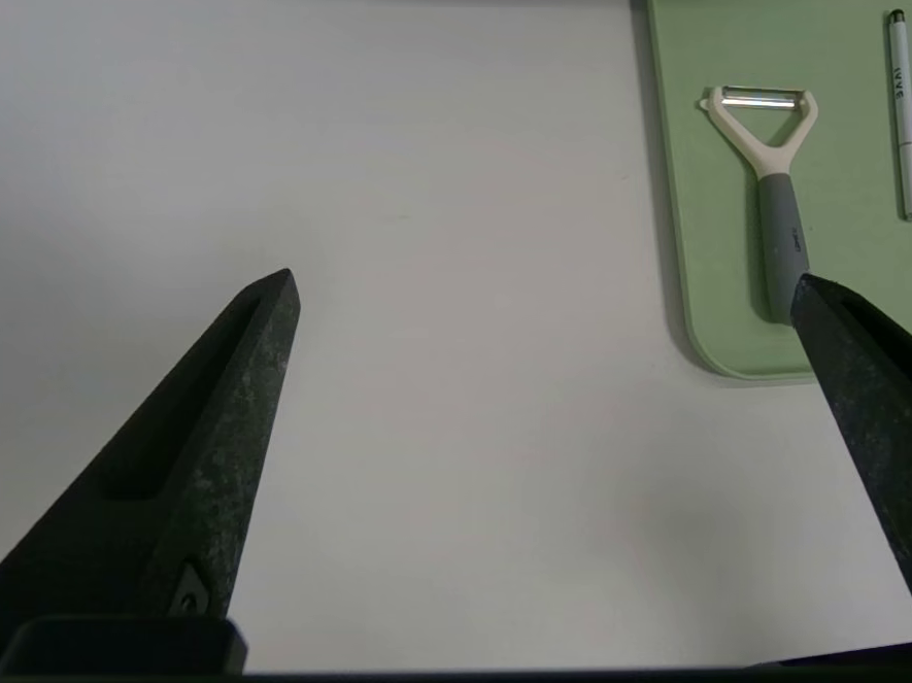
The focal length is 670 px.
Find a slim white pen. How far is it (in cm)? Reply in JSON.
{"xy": [903, 92], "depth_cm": 40.6}
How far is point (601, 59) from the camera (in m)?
0.384
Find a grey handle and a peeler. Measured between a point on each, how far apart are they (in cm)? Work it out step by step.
Grey handle: pixel (779, 215), depth ≈ 36.1 cm
Peeler: pixel (770, 159), depth ≈ 37.4 cm
Gap across the image ≈ 3.4 cm
Depth gap = 37.4 - 36.1 = 1.3 cm
Straight-line distance = √(gap across the image² + depth gap²) = √(3.4² + 1.3²) = 3.6 cm
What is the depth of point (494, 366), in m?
0.339
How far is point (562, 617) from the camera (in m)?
0.320
